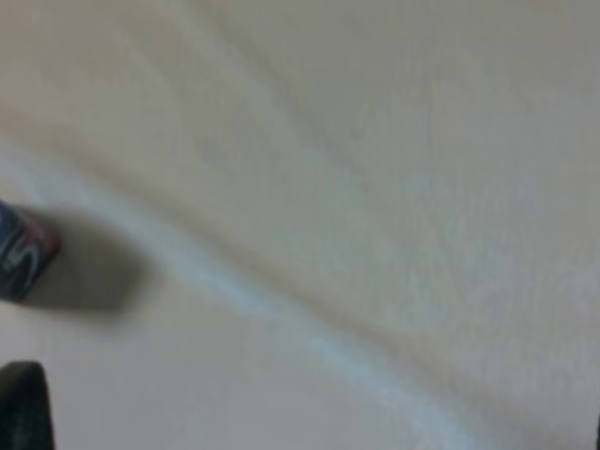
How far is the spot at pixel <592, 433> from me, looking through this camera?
14.9 inches, roughly.
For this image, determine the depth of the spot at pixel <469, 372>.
Its depth is about 14.9 inches.
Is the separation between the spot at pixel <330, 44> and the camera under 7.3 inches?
no
